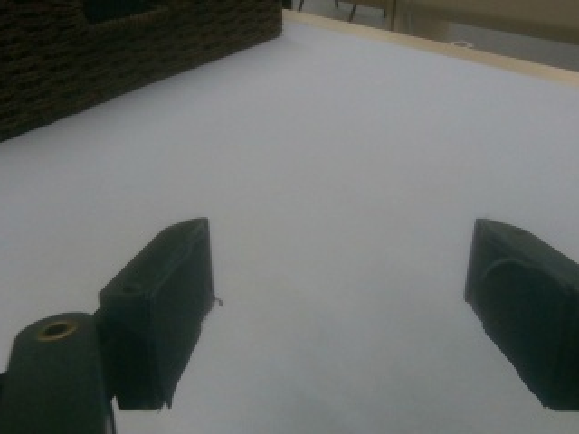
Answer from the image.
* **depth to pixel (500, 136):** 29 cm
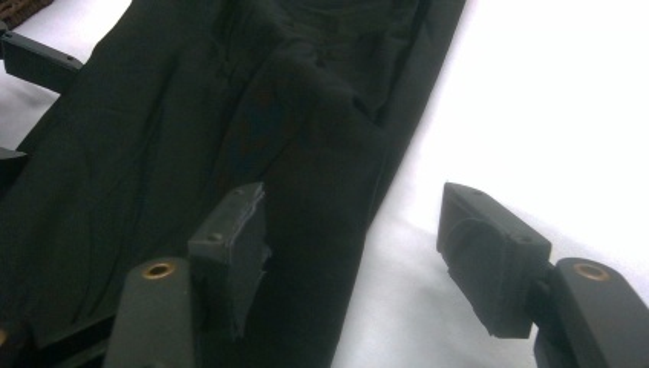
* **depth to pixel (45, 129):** 19 cm
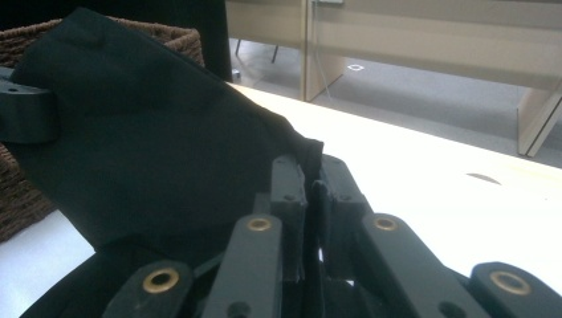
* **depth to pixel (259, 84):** 208 cm
